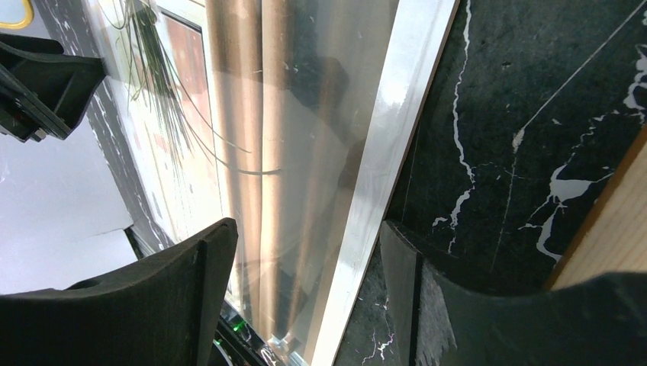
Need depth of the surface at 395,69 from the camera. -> Approximately 11.2 cm.
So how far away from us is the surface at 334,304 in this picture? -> Somewhere near 21.2 cm.
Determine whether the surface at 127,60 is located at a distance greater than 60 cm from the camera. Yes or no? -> No
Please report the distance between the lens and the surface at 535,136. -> Maybe 9.5 cm.
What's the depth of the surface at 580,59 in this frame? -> It's about 8.1 cm away.
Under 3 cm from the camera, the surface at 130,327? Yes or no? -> No
